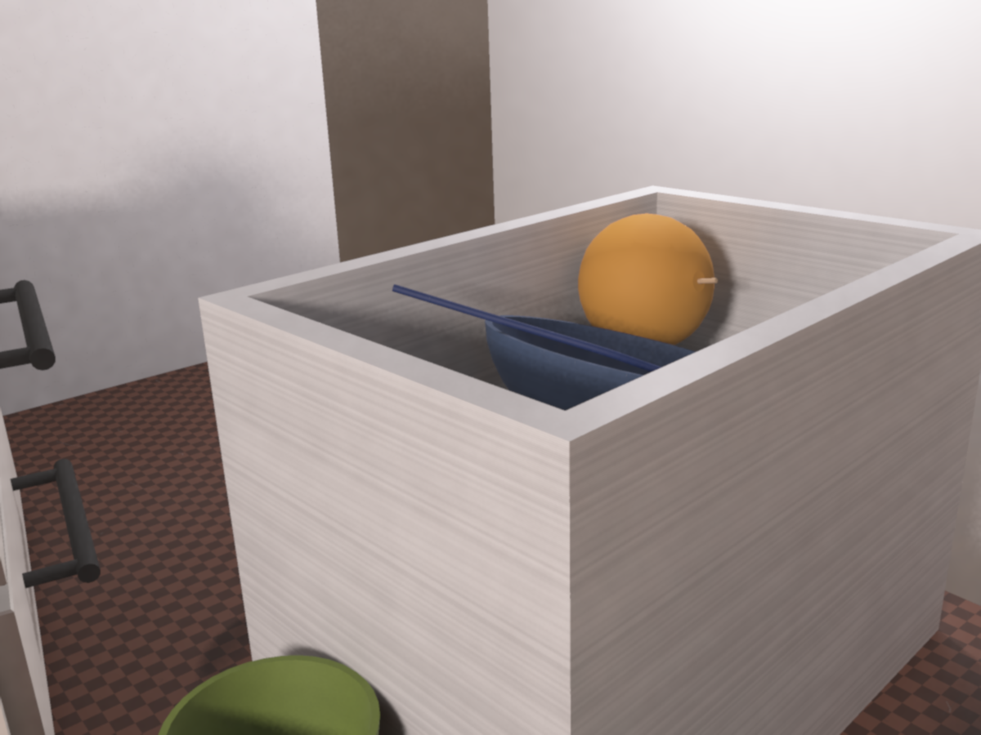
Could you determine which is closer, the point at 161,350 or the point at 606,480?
the point at 606,480

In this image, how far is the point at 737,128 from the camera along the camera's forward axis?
2.859 ft

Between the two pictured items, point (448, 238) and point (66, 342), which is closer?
point (448, 238)

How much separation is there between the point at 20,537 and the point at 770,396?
17.33 inches

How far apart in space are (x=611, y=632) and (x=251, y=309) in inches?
7.20

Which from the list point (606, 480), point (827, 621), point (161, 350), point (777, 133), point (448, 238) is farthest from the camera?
point (161, 350)

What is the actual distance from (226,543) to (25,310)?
0.206 meters

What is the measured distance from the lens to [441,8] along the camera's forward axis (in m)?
2.785

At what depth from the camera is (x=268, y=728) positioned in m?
0.387

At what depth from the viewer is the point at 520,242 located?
1.603ft

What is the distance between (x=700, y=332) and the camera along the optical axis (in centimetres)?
56.4

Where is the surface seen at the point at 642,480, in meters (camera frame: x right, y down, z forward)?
(0.044, 0.033, 0.279)

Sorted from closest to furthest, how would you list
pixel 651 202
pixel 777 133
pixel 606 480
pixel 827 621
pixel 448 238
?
pixel 606 480, pixel 827 621, pixel 448 238, pixel 651 202, pixel 777 133

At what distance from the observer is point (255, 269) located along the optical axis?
96.3cm

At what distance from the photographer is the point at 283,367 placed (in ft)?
1.150

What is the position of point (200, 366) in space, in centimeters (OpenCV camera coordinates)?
(-28.6, -0.1, 94.3)

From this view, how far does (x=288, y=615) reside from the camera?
406 millimetres

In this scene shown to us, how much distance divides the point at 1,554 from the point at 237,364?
11.5 centimetres

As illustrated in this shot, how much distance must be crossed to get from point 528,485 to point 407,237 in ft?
9.009

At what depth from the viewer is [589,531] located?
0.873 ft

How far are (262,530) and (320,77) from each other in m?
0.663

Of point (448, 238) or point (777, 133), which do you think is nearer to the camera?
point (448, 238)

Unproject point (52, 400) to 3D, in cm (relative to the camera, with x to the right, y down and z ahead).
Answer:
(-39.7, 3.0, 86.7)
